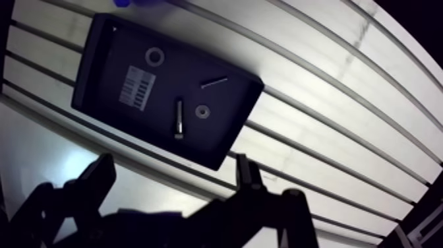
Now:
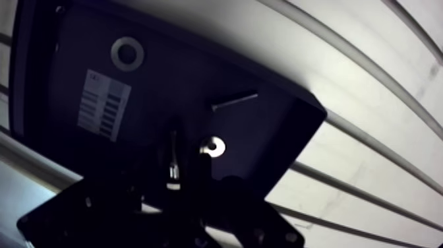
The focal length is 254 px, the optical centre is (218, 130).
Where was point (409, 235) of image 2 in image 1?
[367, 199]
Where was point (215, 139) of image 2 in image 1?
[204, 107]
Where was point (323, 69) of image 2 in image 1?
[266, 63]
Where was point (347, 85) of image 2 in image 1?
[284, 72]
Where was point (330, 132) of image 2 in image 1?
[277, 103]
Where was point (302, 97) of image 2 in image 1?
[251, 78]
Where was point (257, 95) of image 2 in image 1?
[227, 78]
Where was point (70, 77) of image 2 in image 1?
[118, 70]
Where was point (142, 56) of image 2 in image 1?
[163, 58]
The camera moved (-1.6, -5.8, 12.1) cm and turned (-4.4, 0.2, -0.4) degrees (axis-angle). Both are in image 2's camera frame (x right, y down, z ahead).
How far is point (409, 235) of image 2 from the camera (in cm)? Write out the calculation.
Match in image 1: (367, 199)
Lens distortion: too large to triangulate
Depth ≈ 26.5 cm
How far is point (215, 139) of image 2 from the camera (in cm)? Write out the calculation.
Match in image 1: (204, 107)
Lens distortion: small
Without the rotation = (204, 107) rotated by (4.4, -0.2, 0.4) degrees = (203, 87)
Disparity in y = 87 - 139 = -52 px
Pixels from centre = 87 - 130 = -43 px
Depth = (focal length * move down - pixels from centre * move ahead) / disparity = (254 * (-5.8) - (-43) * 12.1) / (-52) = (-1473.2 - (-520.3)) / (-52) = -952.9 / (-52) = 18.3 cm
